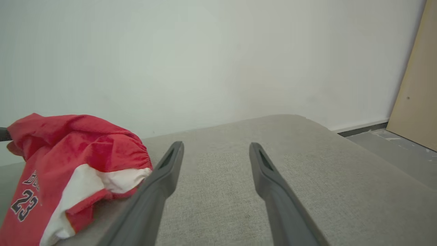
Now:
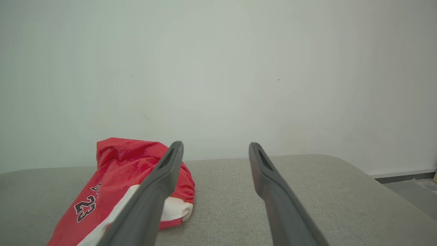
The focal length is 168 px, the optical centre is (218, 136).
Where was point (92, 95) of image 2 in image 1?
[40, 81]
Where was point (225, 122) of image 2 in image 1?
[191, 95]
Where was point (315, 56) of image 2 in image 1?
[273, 18]
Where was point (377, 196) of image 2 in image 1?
[326, 140]
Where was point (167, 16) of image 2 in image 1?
out of view
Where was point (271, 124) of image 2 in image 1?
[237, 93]
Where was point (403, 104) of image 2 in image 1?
[357, 61]
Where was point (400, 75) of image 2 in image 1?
[353, 33]
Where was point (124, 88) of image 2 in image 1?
[74, 69]
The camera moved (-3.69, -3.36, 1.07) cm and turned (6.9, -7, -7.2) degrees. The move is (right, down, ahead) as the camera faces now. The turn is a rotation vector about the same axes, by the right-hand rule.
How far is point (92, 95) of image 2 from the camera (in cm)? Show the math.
Match in image 1: (40, 81)
Lens distortion: too large to triangulate
Depth by eye ≈ 65.9 cm
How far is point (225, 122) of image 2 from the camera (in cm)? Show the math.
Match in image 1: (191, 95)
Lens distortion: small
With the camera's turn undone = (191, 95) rotated by (-6.9, 7, 7.2) degrees = (216, 115)
Shift in x = 216 − 225 = -9 px, too small to triangulate
Depth by eye ≈ 70.2 cm
